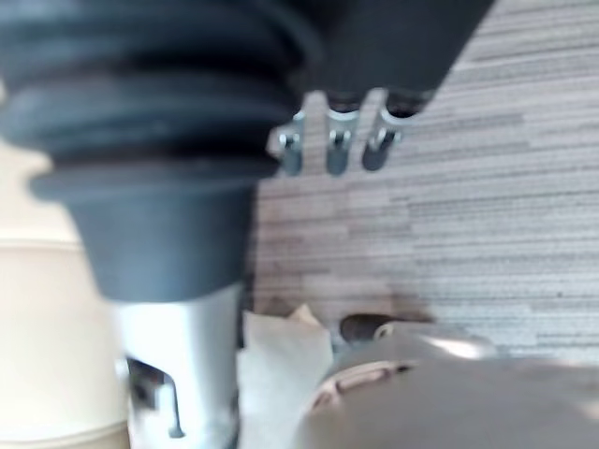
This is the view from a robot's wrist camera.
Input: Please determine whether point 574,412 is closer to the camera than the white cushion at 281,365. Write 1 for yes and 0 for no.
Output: 1
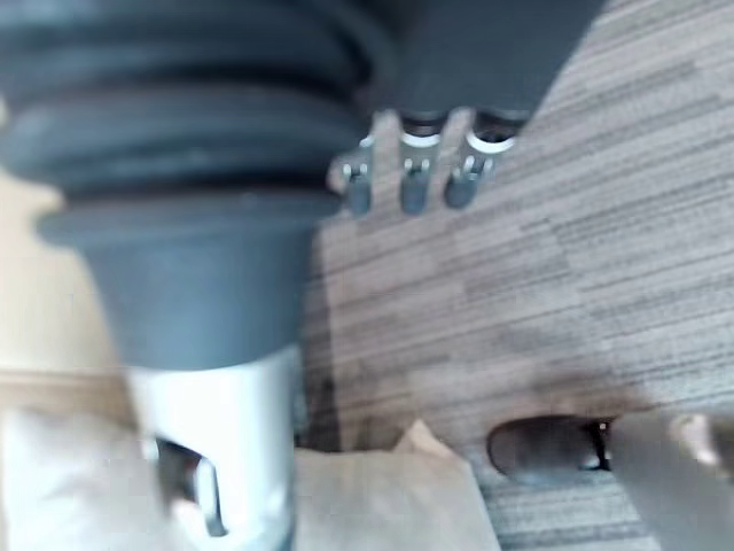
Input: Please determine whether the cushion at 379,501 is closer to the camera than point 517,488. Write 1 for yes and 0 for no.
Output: 1
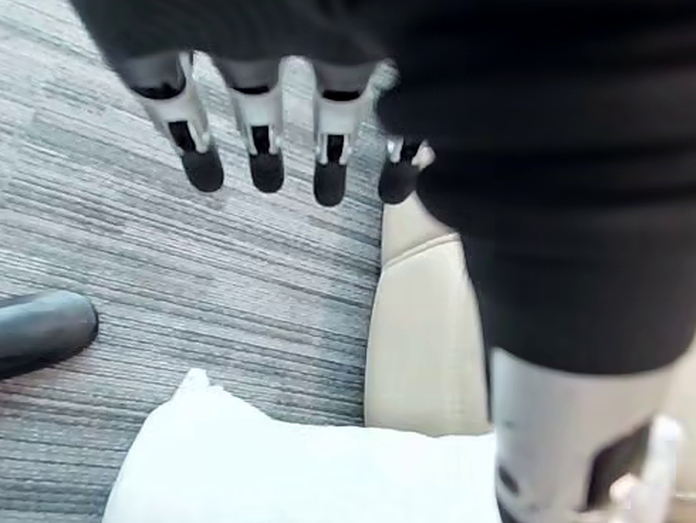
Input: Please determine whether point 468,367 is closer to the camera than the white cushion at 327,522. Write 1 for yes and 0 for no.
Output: 0
